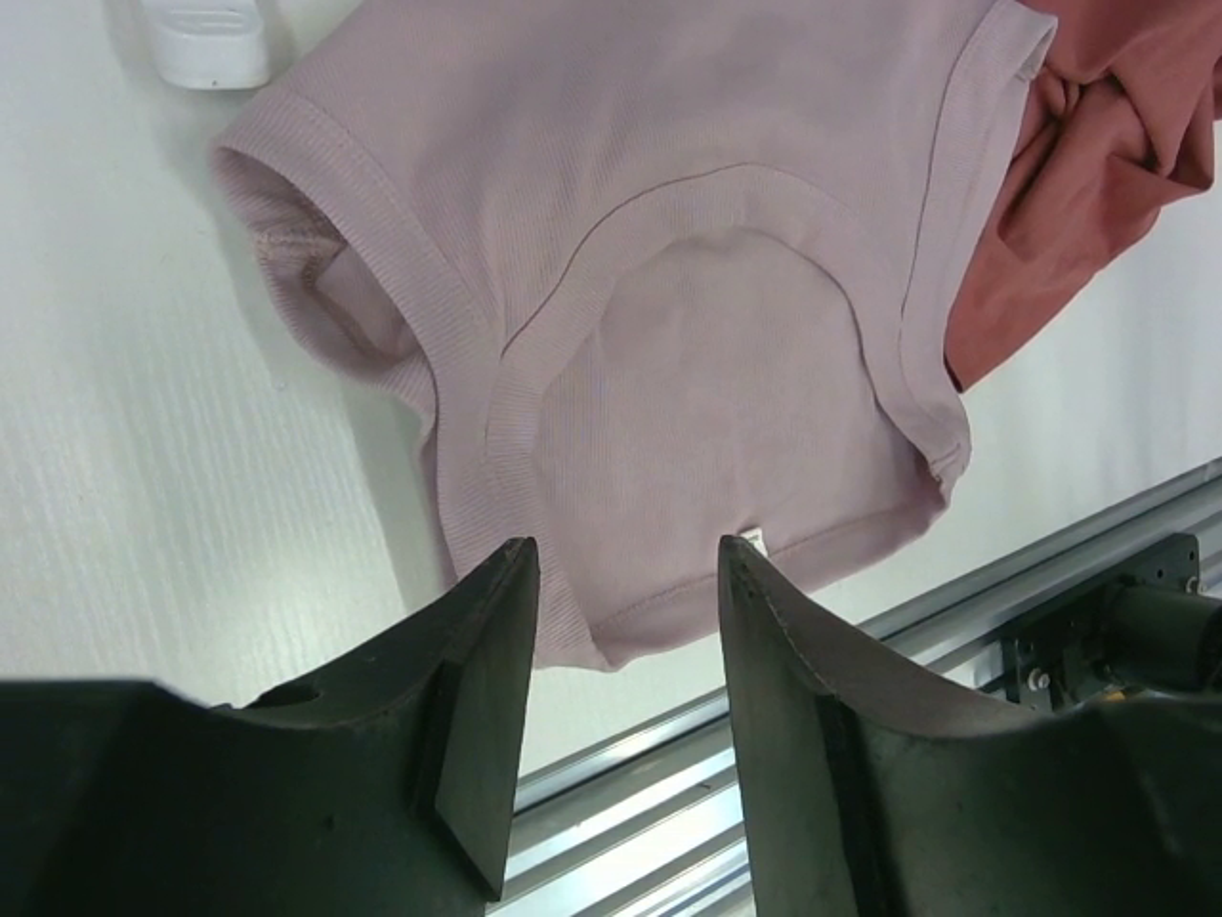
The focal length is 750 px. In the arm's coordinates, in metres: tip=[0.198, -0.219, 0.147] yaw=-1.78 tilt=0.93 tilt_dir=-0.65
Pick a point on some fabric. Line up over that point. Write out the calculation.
Fabric: at (646, 247)
Where the gripper would land: (468, 501)
Offset right in the picture ~ 0.064 m
Offset up in the picture ~ 0.086 m
Picture right, in the arm's axes = (cos(yaw), sin(yaw)) = (cos(-1.78), sin(-1.78)) = (-0.208, -0.978)
Picture up, in the arm's axes = (-sin(yaw), cos(yaw)) = (0.978, -0.208)
Move = offset right * picture right + offset up * picture up = 0.064 * (-0.208, -0.978) + 0.086 * (0.978, -0.208) = (0.071, -0.080) m
Goal = tip + move = (0.198, -0.219) + (0.071, -0.080) = (0.269, -0.299) m
Distance to move = sqrt(0.071**2 + (-0.080)**2) = 0.107 m
Already lined up (within 0.02 m)? 0.107 >= 0.02, so no
